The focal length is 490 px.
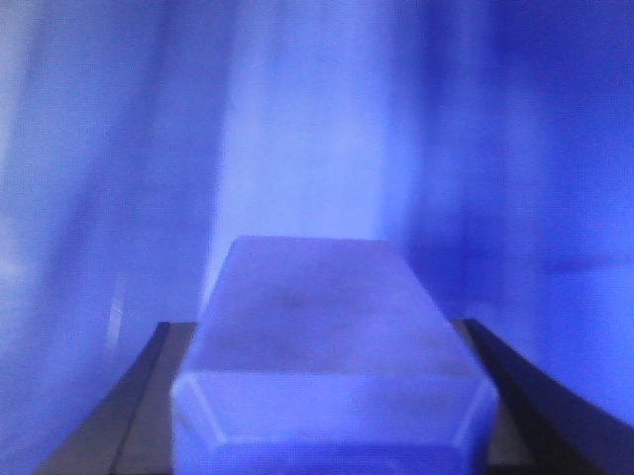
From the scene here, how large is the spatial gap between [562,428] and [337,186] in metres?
0.26

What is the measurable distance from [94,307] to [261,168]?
0.440ft

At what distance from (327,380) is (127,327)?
25.2 centimetres

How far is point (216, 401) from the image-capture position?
0.07 meters

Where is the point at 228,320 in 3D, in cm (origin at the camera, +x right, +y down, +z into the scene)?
(-1.5, 1.7, 8.0)

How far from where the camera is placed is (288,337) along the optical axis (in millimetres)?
76

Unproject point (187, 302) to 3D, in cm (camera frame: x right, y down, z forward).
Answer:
(-8.0, 5.1, 29.8)

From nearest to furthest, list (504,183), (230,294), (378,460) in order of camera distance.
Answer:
(378,460) < (230,294) < (504,183)

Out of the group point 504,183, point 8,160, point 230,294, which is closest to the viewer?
point 230,294

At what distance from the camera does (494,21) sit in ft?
1.16

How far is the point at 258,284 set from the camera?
0.304 feet

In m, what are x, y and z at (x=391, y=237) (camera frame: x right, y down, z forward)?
(0.048, 0.011, 0.312)

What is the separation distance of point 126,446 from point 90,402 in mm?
223

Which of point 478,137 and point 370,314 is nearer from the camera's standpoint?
point 370,314

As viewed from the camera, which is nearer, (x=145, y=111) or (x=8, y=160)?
(x=8, y=160)

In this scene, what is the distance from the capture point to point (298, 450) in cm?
6.4

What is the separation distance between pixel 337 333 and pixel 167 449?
3.1cm

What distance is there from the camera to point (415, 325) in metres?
0.08

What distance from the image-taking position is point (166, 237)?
311 millimetres

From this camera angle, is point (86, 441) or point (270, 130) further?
point (270, 130)

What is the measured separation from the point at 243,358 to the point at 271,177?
0.851 feet

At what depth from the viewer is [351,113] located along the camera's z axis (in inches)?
13.28

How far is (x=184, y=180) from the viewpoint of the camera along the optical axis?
0.32 m
